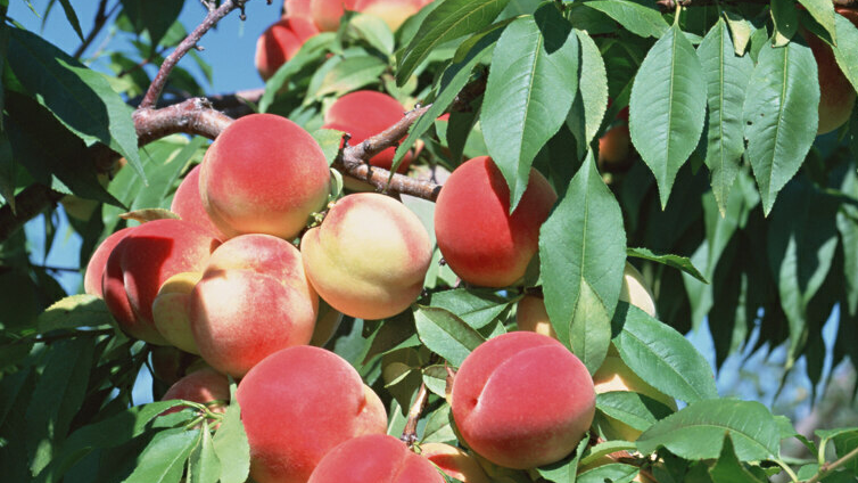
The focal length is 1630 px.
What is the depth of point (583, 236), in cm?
79.1
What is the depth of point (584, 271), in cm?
78.8
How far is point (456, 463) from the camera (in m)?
0.808
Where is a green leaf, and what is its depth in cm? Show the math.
Location: (583, 263)
Opposite edges: (583, 361), (588, 152)
Size in the image = sqrt((588 - 583)**2 + (361 - 152)**2) = 209 px
Real size ~ 10.2 cm
Depth = focal length * real size / size in the image = 1630 * 10.2 / 209 = 79.6 cm
